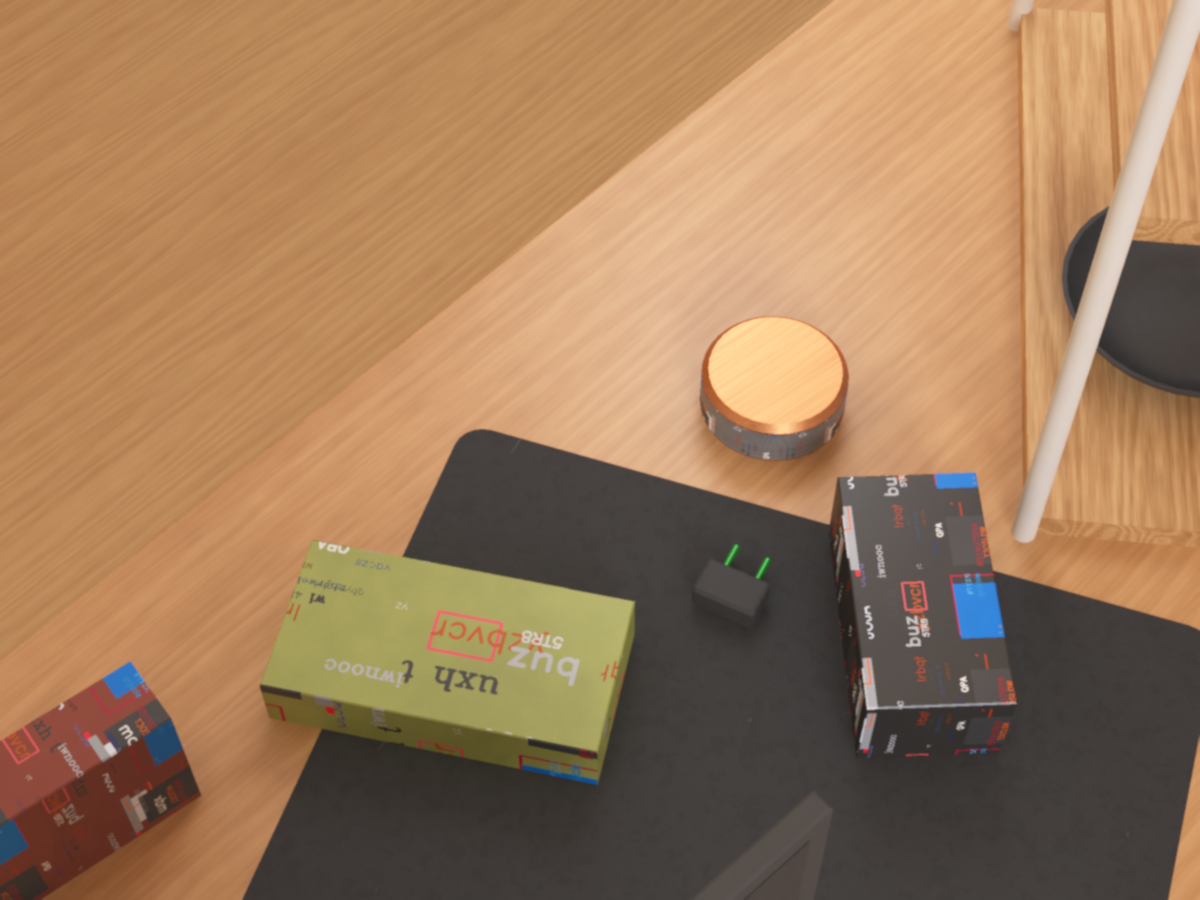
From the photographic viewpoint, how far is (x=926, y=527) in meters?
1.067

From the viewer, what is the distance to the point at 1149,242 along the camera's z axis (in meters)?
1.217

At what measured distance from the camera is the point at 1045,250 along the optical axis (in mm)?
1229

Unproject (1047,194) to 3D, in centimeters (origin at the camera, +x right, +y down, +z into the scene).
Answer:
(28.0, -16.0, 125.5)

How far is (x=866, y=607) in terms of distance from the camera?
1.039 m

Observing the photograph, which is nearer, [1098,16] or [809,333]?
[809,333]

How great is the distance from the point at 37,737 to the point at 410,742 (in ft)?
0.632

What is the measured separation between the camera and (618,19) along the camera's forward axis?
8.913 feet

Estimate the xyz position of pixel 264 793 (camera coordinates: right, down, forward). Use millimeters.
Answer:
(-174, 178, 1042)

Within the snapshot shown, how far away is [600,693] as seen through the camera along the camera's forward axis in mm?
1032

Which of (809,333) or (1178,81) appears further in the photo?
(809,333)

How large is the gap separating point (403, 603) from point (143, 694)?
151mm

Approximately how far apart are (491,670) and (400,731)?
0.057 metres

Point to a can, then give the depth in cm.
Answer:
(773, 388), 114.7 cm

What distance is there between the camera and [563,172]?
2558 millimetres

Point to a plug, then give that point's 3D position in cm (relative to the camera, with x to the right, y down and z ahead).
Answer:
[732, 590], at (7.2, 7.6, 109.1)

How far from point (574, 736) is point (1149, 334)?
43.4 cm

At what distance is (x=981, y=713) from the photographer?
1.015 meters

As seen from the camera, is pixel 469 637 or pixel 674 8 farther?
pixel 674 8
